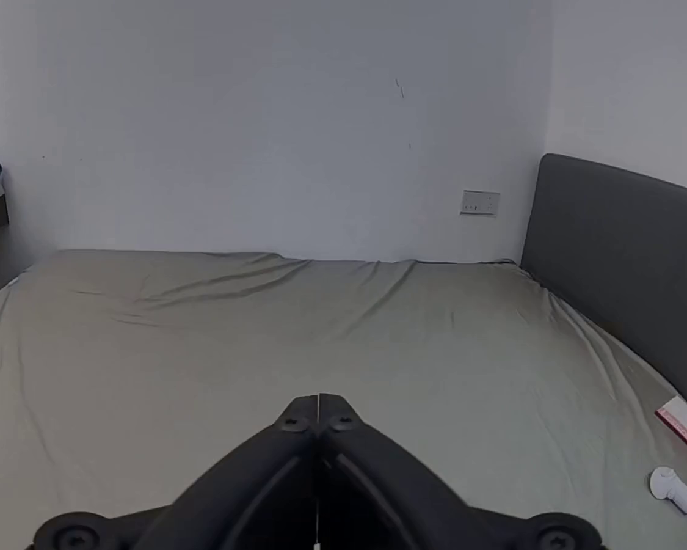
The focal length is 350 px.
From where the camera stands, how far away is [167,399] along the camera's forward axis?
596 mm

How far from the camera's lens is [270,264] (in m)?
1.21

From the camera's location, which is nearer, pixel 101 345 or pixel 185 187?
pixel 101 345

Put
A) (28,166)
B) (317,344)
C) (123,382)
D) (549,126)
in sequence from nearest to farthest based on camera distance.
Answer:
(123,382), (317,344), (28,166), (549,126)

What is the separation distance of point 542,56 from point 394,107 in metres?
0.74

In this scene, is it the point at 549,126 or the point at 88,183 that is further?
the point at 549,126

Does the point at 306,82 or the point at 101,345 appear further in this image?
the point at 306,82

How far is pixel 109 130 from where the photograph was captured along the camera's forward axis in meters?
1.00

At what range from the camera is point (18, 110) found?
866 mm

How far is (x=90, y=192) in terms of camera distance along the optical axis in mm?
1079

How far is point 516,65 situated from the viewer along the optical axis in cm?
113.4

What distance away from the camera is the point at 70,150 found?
0.99m

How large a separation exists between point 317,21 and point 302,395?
1152 millimetres

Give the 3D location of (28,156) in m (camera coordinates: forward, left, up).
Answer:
(0.956, 1.272, 0.459)

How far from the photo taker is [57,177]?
3.354 ft

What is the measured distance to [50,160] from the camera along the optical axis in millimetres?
989

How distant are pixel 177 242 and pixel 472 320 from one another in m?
1.08

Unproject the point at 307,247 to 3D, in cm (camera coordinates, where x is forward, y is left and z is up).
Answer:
(131.4, 13.7, 10.3)

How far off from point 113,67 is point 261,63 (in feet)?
1.83

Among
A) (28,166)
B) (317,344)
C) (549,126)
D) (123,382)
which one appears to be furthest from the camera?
(549,126)

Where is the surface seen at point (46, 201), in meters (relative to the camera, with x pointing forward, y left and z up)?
(1.050, 1.209, 0.279)

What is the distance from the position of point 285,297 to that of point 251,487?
97.3cm

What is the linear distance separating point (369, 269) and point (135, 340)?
32.43 inches
